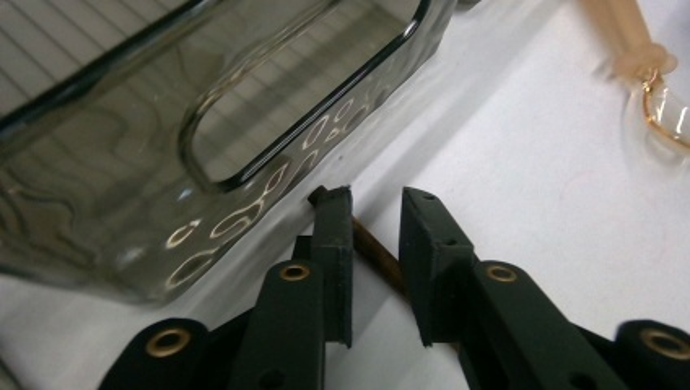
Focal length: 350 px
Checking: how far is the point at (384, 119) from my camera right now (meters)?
0.136 metres
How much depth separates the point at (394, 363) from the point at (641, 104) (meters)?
0.047 metres
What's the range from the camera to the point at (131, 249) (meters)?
0.069 metres
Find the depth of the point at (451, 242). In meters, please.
0.073 metres
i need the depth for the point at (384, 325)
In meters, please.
0.107 metres
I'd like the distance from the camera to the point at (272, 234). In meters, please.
0.115 metres
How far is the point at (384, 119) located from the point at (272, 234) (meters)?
0.061 metres
